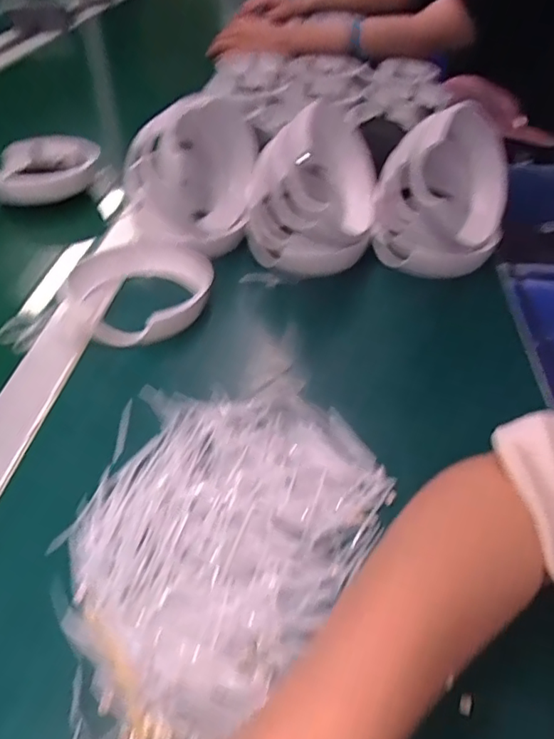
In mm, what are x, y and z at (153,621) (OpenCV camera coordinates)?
(-60, 122, 275)

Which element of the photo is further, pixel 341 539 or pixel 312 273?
pixel 312 273

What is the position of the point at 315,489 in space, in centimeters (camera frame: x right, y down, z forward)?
(2.2, 7.1, 33.7)

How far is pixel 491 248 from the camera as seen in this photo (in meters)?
0.52

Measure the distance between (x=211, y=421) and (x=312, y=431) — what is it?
0.07 m

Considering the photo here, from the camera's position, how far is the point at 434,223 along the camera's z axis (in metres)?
0.48

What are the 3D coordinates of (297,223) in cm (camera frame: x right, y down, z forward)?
(1.7, -12.5, 48.9)

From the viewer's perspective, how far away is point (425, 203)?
47.8 centimetres

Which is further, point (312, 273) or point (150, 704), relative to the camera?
point (312, 273)

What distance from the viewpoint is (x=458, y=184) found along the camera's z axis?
1.822 ft

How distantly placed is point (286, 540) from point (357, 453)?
0.256 feet

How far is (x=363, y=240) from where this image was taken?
508 mm

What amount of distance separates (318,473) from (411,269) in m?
0.27

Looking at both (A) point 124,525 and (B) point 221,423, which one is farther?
(B) point 221,423

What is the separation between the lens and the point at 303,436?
0.37 meters

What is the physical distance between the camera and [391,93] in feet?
2.81

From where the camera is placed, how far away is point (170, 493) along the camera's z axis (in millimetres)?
335

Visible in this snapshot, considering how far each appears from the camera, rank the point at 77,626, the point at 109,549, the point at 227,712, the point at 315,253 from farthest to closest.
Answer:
the point at 315,253, the point at 109,549, the point at 77,626, the point at 227,712

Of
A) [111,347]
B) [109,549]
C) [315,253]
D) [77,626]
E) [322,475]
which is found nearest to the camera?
[77,626]

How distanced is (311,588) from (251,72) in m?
0.87

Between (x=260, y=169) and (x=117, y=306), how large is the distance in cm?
17.9

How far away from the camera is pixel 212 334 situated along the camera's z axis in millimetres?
504

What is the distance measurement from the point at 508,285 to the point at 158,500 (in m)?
0.37
